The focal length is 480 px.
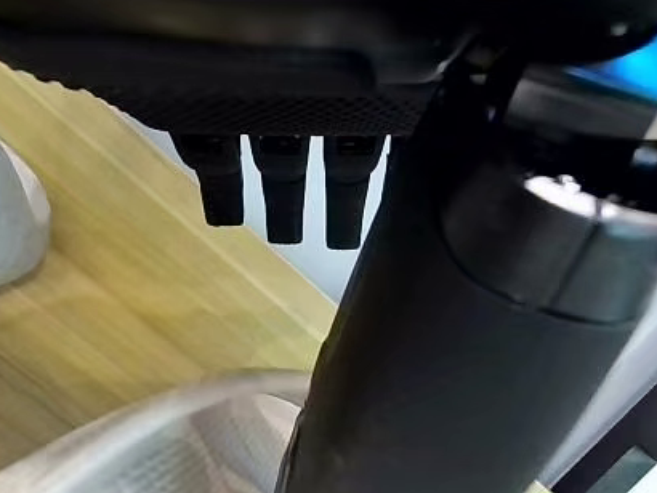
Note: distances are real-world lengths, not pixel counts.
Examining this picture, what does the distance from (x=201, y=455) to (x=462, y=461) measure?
0.099 m

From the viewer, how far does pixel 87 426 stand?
130mm

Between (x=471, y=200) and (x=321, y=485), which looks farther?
(x=321, y=485)

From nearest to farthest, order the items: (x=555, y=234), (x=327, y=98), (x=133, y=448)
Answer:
(x=555, y=234)
(x=327, y=98)
(x=133, y=448)

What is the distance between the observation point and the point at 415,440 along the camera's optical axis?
0.072m

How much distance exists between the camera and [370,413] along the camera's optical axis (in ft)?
0.237

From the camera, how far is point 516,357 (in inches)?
2.41

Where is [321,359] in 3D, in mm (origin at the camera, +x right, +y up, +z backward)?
(-1, -20, -85)

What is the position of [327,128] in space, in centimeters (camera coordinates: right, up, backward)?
(0.0, 2.0, -8.1)

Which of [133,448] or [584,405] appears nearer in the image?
[584,405]

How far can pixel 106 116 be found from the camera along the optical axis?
28.5cm

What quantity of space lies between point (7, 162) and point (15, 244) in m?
0.031

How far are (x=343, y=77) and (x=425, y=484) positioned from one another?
0.204 ft

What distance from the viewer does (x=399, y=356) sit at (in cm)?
6.6

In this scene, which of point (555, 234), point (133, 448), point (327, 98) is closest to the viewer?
point (555, 234)

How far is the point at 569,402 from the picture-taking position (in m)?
0.066

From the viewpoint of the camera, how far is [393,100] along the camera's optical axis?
0.228ft

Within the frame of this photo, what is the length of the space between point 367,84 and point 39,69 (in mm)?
43

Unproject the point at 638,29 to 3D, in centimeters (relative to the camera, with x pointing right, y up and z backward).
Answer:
(3.3, 2.3, -5.1)

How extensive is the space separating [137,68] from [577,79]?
0.171 feet

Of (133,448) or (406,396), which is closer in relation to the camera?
(406,396)

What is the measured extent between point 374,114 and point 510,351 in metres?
0.040

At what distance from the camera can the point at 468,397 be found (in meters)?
0.066
